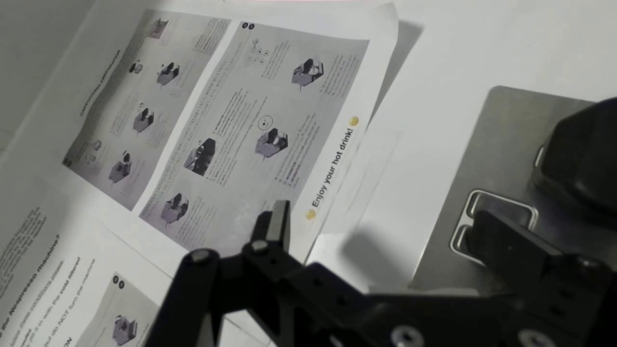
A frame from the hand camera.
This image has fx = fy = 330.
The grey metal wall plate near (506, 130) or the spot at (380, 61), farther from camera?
the spot at (380, 61)
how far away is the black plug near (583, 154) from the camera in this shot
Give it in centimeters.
approx. 13.2 cm
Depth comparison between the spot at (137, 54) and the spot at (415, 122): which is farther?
the spot at (137, 54)
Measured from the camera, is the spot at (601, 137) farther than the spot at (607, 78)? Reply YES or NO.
NO
